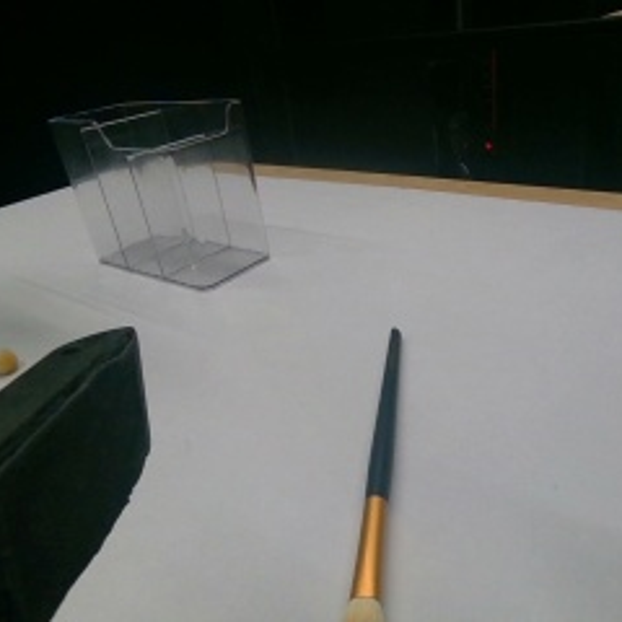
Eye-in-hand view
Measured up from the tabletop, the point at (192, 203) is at 5.3 centimetres.
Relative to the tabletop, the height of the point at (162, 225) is 4.0 centimetres.
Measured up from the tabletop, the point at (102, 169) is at 7.1 centimetres.
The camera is 13.9 centimetres above the tabletop.
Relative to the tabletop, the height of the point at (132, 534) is 0.0 centimetres.
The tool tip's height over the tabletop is 8.0 centimetres.
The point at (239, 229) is 2.8 centimetres above the tabletop.
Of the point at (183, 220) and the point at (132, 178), the point at (183, 220) is lower.
